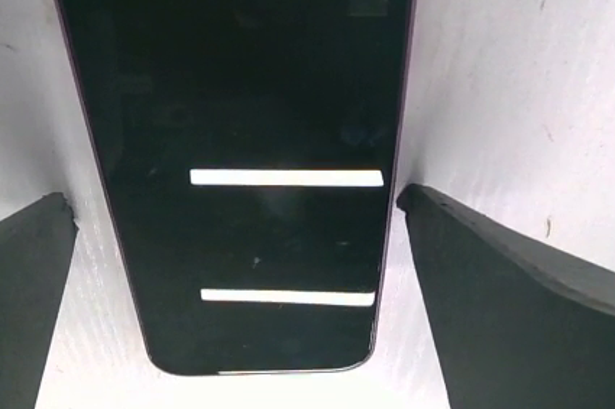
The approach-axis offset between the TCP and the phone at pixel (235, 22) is 6 mm.
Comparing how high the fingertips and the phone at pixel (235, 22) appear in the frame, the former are lower.
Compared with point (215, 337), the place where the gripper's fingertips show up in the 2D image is higher.
